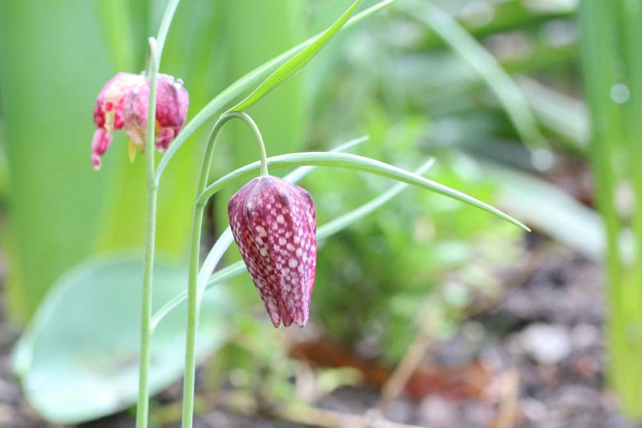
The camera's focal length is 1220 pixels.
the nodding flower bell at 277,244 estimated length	1.5 inches
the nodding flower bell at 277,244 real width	0.8 inches
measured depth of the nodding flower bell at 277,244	12.3 inches
